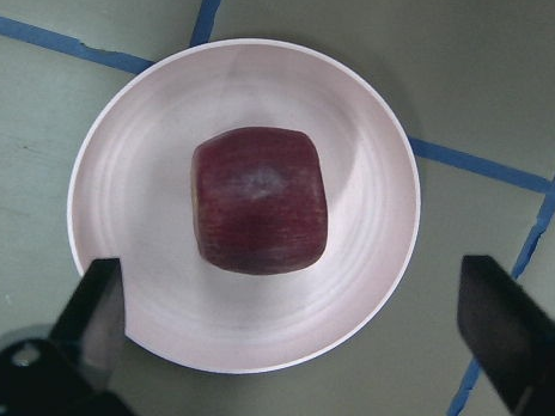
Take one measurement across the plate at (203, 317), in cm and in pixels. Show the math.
Real span ≈ 19.4 cm
Edge pixels: (145, 71), (346, 338)
Span in the image = √((346 - 145)² + (338 - 71)²) = 334 px
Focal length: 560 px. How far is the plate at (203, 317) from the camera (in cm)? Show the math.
Depth = focal length × real span / span in the image = 560 × 19.4 / 334 = 32.5 cm
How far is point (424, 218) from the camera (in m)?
0.347
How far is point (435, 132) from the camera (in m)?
0.334
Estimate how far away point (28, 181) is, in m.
0.326
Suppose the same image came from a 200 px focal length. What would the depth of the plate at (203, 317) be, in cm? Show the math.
Depth = focal length × real span / span in the image = 200 × 19.4 / 334 = 11.6 cm
